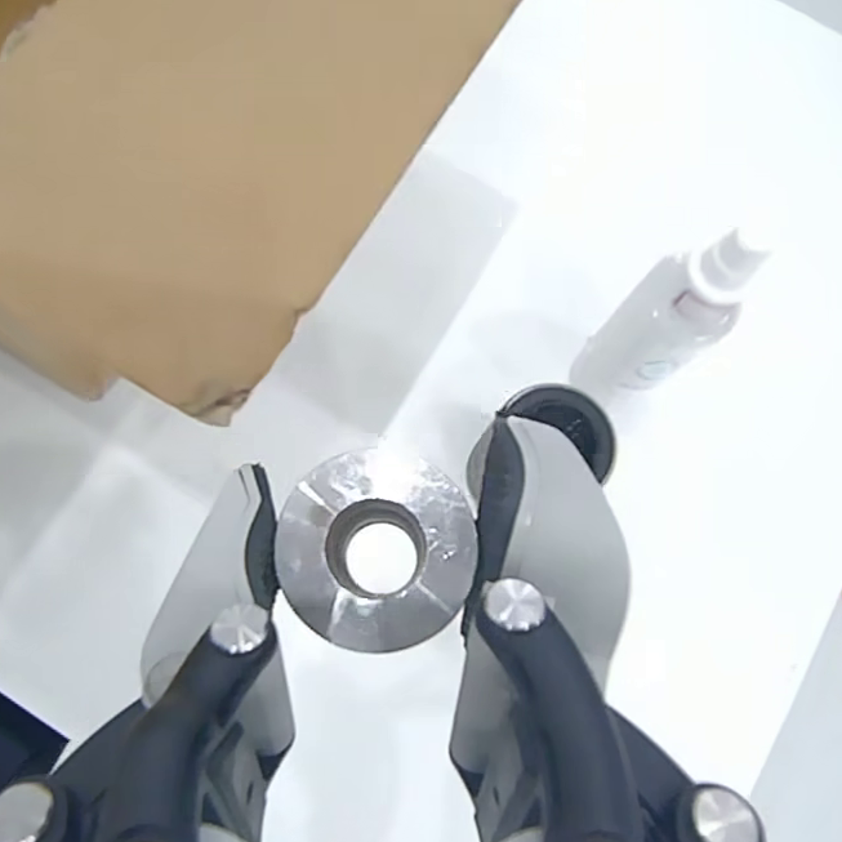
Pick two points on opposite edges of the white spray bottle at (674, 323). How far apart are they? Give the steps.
Actual size ≈ 3.8 cm
Edges: (634, 287), (704, 350)
Size in pixels = √((704 - 634)² + (350 - 287)²) = 94 px
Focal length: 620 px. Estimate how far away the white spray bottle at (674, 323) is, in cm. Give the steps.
Depth = focal length × actual size / size in pixels = 620 × 3.8 / 94 = 25.1 cm
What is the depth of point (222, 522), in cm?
11.0
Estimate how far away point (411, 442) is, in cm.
32.0
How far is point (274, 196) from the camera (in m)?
0.175
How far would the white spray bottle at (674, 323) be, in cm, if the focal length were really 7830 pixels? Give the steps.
Depth = focal length × actual size / size in pixels = 7830 × 3.8 / 94 = 316.5 cm
